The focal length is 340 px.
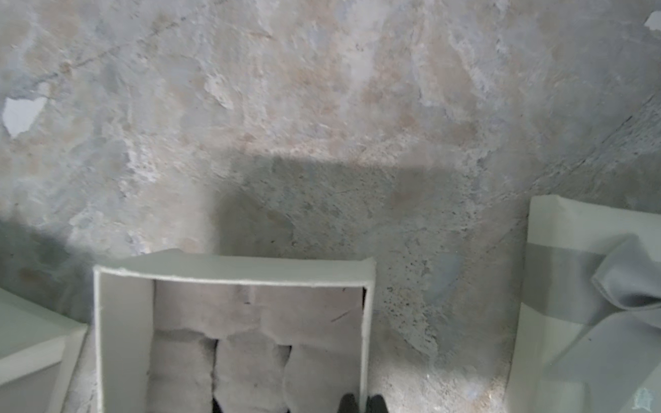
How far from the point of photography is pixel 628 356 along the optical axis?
9.9cm

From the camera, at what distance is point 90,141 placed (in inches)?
5.99

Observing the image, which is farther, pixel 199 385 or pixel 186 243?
pixel 186 243

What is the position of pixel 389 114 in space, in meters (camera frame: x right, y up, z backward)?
(0.024, 0.034, -0.134)

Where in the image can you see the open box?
[230, 267]

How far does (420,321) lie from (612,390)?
0.063 meters

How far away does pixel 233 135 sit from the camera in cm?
14.3

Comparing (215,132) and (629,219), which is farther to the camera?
(215,132)

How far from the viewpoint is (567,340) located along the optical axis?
4.12 inches

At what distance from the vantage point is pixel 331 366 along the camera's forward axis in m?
0.112

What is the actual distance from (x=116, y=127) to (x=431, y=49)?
133mm

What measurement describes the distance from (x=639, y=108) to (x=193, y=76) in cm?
17.4

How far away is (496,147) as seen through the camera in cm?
12.7

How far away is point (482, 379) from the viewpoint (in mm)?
125

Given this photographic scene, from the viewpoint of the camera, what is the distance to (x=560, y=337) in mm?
105

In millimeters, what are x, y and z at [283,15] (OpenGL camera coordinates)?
(-18, 71, -142)

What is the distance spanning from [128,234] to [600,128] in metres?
0.191
